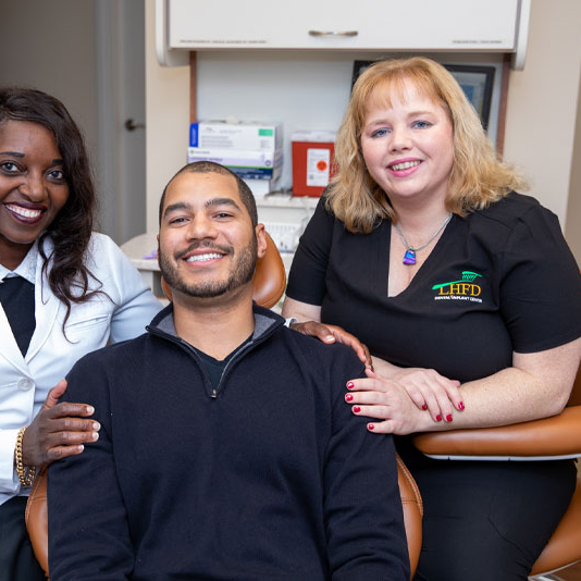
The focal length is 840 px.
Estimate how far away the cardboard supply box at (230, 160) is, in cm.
300.8
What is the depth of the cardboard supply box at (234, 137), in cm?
299.2
